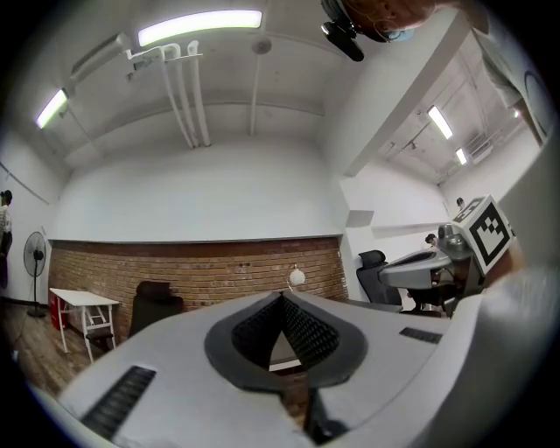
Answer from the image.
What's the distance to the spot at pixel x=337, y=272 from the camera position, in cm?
139.7 cm.

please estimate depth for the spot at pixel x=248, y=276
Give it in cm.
121.9 cm.

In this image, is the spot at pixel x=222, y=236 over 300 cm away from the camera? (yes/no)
No.

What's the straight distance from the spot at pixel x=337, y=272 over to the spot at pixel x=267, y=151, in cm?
183.6 cm.

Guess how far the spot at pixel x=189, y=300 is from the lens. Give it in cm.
100.9 cm.

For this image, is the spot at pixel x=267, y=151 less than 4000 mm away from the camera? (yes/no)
Yes.

